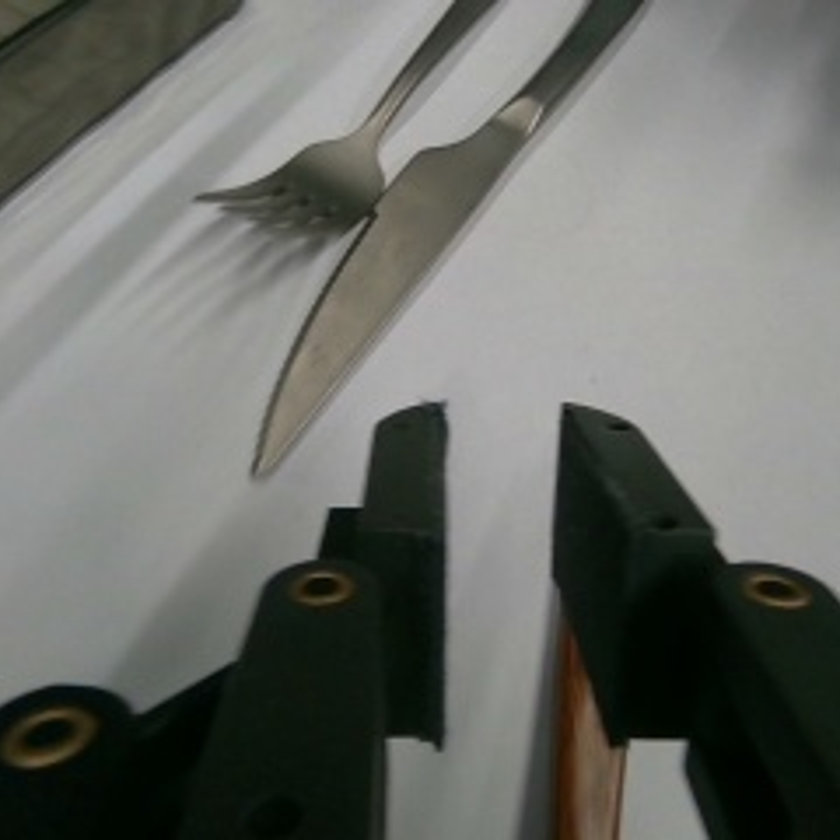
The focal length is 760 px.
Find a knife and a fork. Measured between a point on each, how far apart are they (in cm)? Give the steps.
Knife: at (432, 201), depth ≈ 18.9 cm
Fork: at (323, 190), depth ≈ 18.2 cm
Gap across the image ≈ 2.6 cm
Depth gap = 18.9 − 18.2 = 0.7 cm
Straight-line distance = √(gap across the image² + depth gap²) = √(2.6² + 0.7²) = 2.7 cm
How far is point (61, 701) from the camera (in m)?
0.060
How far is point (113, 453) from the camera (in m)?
0.144
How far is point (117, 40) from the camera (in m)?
0.171
